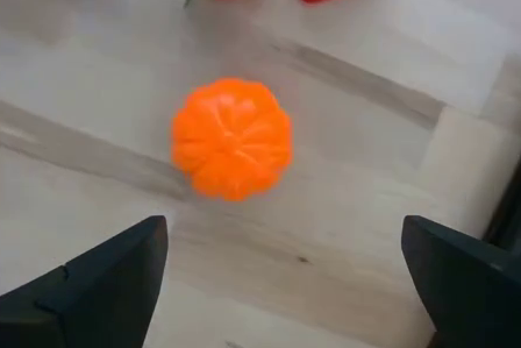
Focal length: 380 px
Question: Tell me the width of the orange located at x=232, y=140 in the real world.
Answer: 4.8cm.

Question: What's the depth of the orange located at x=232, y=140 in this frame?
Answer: 14.7cm.

